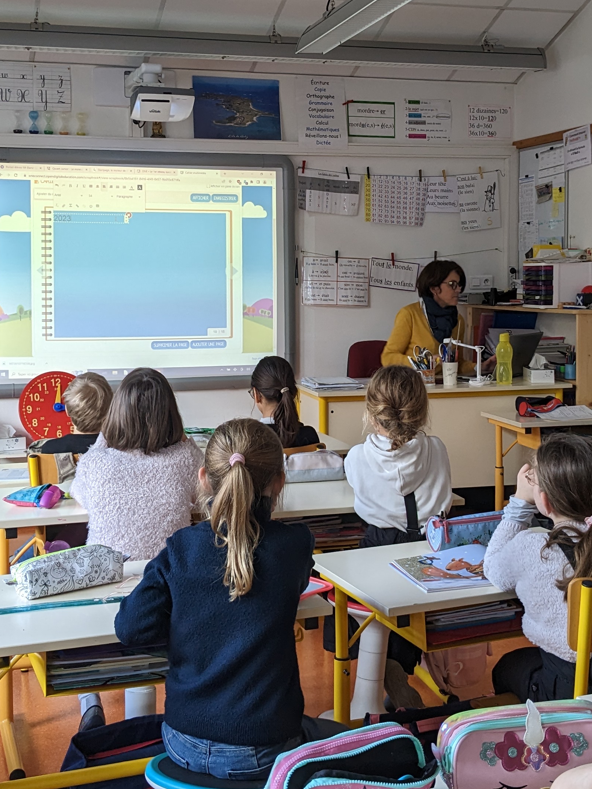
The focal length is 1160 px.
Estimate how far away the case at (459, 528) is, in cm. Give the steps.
Edge pixels: (425, 528), (500, 522)
Actual span ≈ 19.5 cm
Span in the image = √((500 - 425)² + (528 - 522)²) = 75 px
Distance from the camera = focal length × actual span / span in the image = 1160 × 19.5 / 75 = 301.6 cm
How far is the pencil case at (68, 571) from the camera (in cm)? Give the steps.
Edge pixels: (16, 580), (124, 558)
Actual span ≈ 25.5 cm
Span in the image = √((124 - 16)² + (580 - 558)²) = 110 px
Distance from the camera = focal length × actual span / span in the image = 1160 × 25.5 / 110 = 268.9 cm
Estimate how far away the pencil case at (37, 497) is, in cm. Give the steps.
Edge pixels: (3, 498), (62, 498)
Actual span ≈ 17.9 cm
Span in the image = 62 - 3 = 59 px
Distance from the camera = focal length × actual span / span in the image = 1160 × 17.9 / 59 = 351.9 cm
